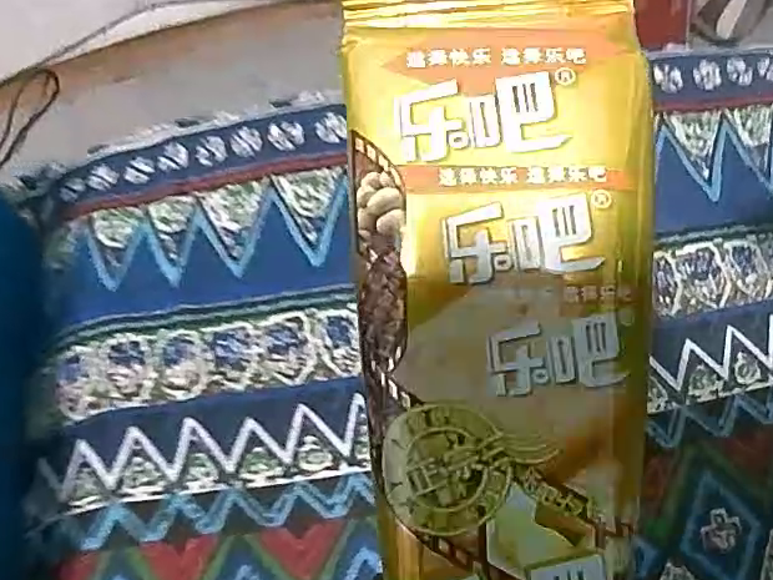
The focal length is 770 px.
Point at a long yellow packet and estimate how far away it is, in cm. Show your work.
Pixel: (495, 85)
Endpoints: (381, 534), (636, 518)
Apparent span = sqrt((636 - 381)**2 + (534 - 518)**2) = 256 px
Real span ~ 3.3 cm
Depth = focal length * real span / apparent span = 770 * 3.3 / 256 = 9.9 cm
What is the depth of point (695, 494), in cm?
23.3
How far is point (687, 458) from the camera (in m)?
0.237
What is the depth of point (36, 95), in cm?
75.6
